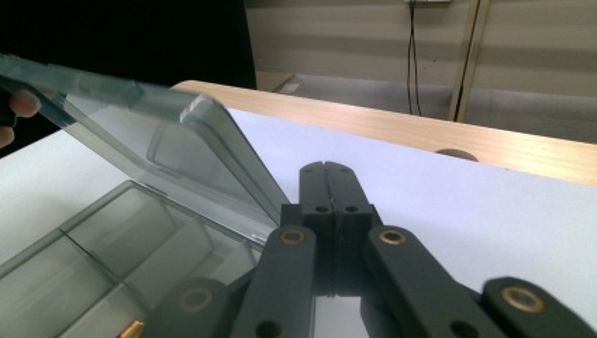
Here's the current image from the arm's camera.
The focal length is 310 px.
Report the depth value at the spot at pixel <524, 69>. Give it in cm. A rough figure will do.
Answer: 119
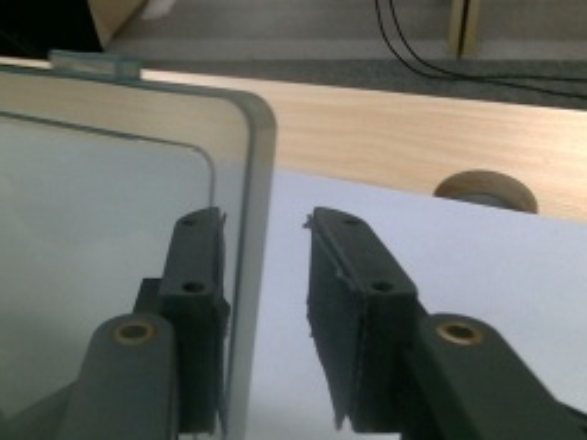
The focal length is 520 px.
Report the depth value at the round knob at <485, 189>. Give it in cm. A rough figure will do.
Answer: 29
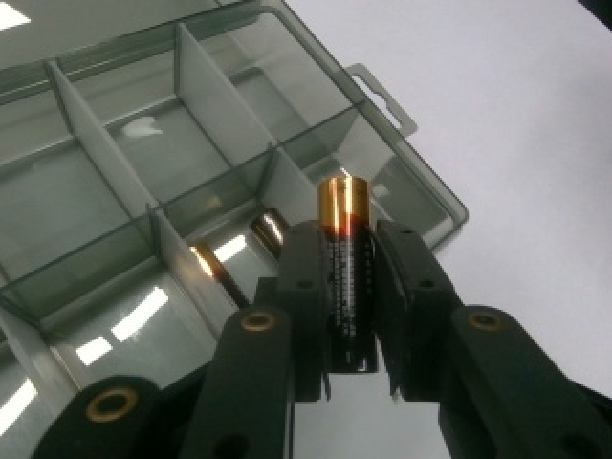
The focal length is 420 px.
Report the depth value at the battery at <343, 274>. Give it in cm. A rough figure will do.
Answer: 9
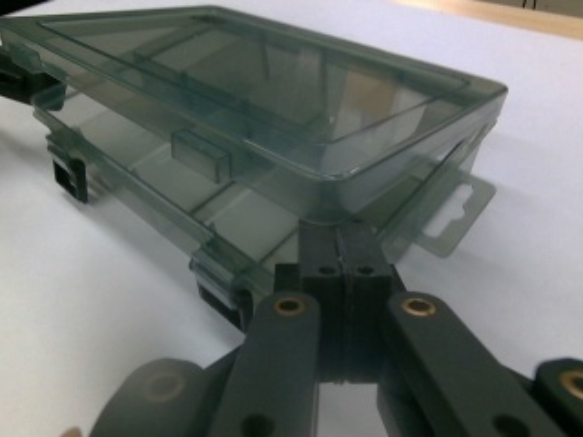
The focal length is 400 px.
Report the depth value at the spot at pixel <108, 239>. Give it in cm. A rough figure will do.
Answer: 19
